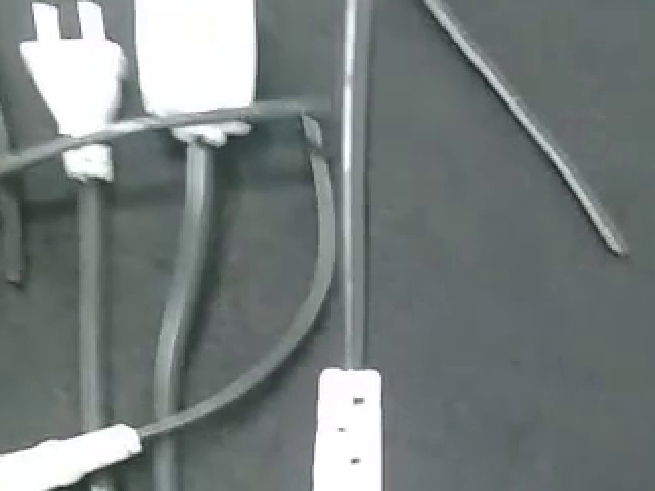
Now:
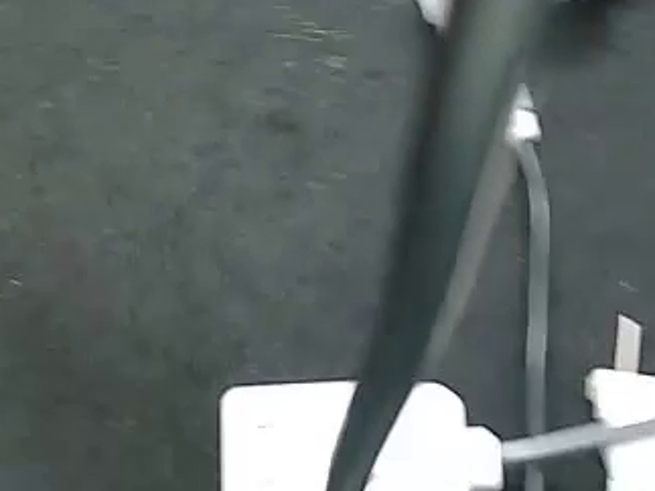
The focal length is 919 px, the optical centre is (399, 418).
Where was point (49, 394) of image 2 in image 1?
out of view
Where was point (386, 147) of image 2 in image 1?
out of view
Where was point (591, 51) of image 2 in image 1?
out of view
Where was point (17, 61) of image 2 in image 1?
out of view
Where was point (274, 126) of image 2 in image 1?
out of view
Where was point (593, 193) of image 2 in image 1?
out of view
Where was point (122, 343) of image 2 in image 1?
out of view
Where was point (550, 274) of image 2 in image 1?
out of view
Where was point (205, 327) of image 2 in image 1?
out of view
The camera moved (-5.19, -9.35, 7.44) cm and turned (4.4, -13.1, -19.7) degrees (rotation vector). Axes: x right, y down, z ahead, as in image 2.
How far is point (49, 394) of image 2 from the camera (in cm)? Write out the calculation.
Same point in image 1: out of view, so can't triangulate
Depth by eye ≈ 20.9 cm
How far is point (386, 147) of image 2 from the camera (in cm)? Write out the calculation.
Same point in image 1: out of view, so can't triangulate
Depth by eye ≈ 22.9 cm
